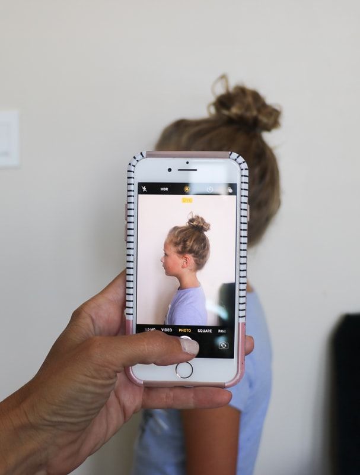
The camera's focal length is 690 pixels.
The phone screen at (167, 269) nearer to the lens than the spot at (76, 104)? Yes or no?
Yes.
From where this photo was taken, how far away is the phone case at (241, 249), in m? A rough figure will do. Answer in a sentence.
The depth of the phone case at (241, 249) is 0.41 metres.
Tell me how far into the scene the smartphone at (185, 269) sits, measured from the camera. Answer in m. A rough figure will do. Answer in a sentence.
The range from the camera to the smartphone at (185, 269) is 0.41 metres.
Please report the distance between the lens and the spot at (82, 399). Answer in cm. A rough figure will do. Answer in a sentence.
From the lens, the spot at (82, 399) is about 37 centimetres away.
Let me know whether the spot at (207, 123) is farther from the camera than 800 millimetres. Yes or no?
No.
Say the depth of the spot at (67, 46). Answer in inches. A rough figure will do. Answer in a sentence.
The spot at (67, 46) appears at a camera distance of 23 inches.
